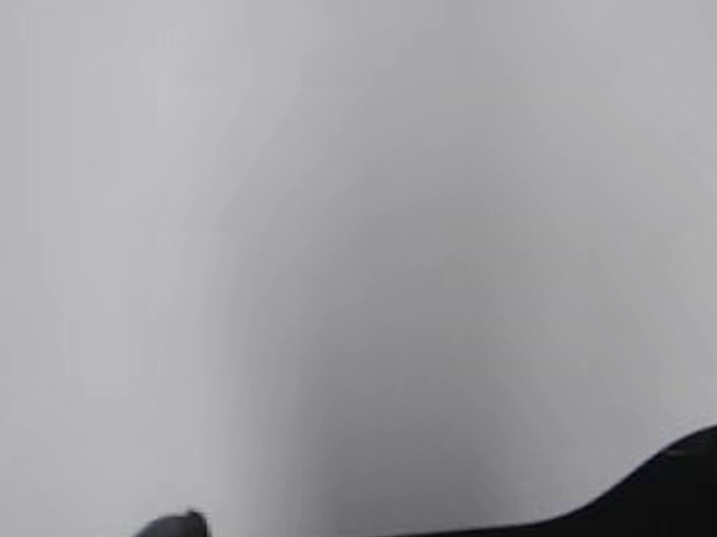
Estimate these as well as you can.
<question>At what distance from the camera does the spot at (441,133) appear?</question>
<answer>About 29.7 centimetres.</answer>
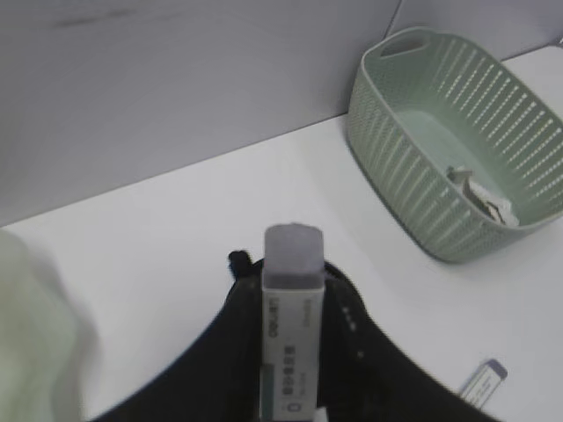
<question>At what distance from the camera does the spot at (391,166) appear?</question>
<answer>About 37.0 centimetres.</answer>
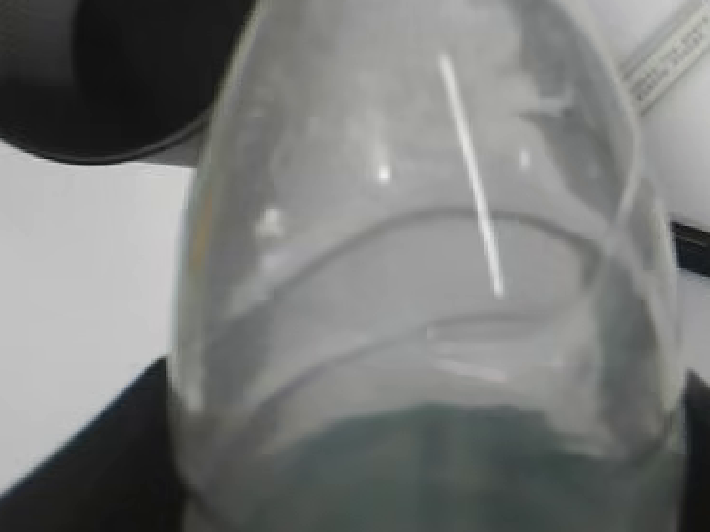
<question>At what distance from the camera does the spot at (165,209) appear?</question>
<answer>About 31.6 centimetres.</answer>
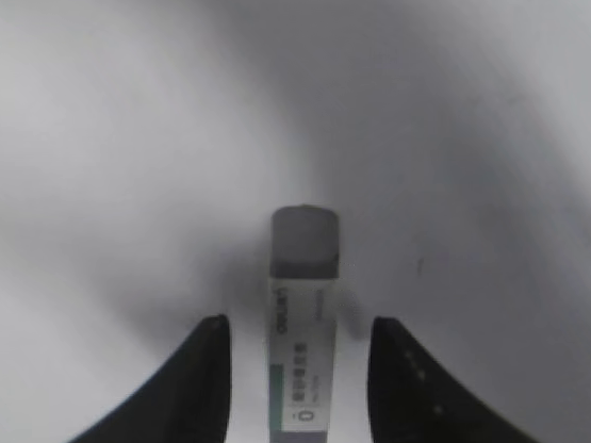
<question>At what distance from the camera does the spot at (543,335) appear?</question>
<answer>About 13.9 centimetres.</answer>
